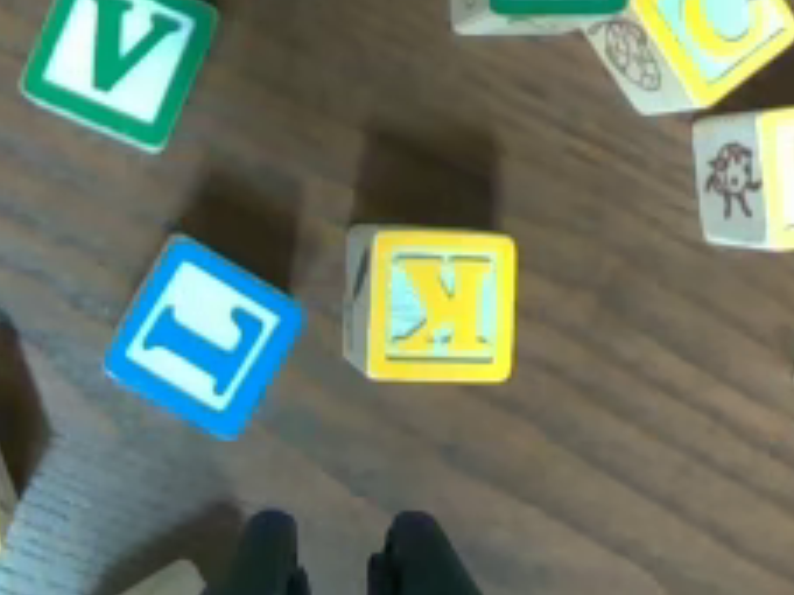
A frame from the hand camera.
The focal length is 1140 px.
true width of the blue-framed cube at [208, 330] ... 3 centimeters
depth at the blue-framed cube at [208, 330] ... 22 centimeters
